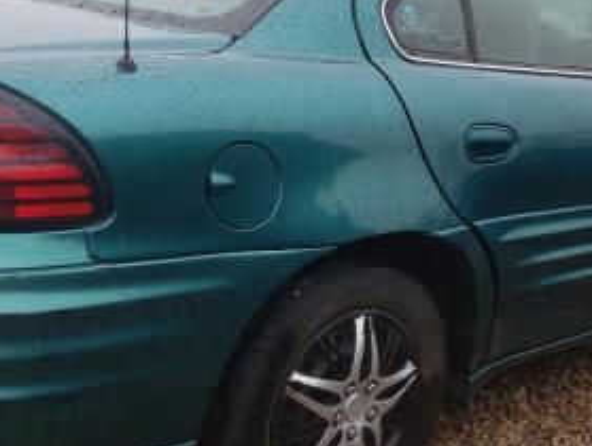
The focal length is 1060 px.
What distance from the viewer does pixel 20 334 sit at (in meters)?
1.78

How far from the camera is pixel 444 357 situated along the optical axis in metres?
2.47

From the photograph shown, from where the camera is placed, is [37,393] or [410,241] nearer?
[37,393]

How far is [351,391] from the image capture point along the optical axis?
2.28 meters

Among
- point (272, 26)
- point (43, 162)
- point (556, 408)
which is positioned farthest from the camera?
point (556, 408)

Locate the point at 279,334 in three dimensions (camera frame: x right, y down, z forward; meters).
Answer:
(-0.03, 0.22, 2.09)

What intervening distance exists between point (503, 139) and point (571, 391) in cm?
111

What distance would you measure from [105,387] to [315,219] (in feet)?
1.70

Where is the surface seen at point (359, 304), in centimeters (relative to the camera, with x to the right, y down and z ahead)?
(13, 17, 222)

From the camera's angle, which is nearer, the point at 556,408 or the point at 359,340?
the point at 359,340

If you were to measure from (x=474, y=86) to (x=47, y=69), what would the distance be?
99 cm

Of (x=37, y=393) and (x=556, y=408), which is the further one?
(x=556, y=408)

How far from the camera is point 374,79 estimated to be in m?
2.22

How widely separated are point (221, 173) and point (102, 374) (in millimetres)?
419

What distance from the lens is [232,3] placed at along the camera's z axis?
226cm

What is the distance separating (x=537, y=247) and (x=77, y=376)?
1214 millimetres

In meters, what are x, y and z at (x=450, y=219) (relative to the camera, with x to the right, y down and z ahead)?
(0.34, -0.01, 2.33)

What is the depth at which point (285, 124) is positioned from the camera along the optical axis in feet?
6.68

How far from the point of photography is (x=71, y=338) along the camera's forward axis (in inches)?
71.5

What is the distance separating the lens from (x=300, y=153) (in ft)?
6.74

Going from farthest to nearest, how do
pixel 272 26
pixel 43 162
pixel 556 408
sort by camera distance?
pixel 556 408 > pixel 272 26 > pixel 43 162

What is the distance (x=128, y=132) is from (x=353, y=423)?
33.9 inches
